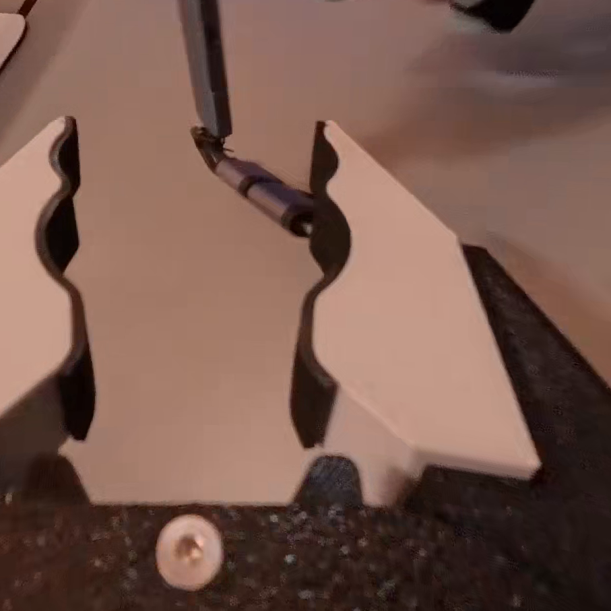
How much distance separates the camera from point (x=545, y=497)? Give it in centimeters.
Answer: Around 7.1cm.
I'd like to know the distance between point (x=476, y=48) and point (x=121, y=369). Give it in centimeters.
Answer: Around 22.0cm.
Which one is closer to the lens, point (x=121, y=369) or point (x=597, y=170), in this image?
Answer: Point (x=597, y=170).
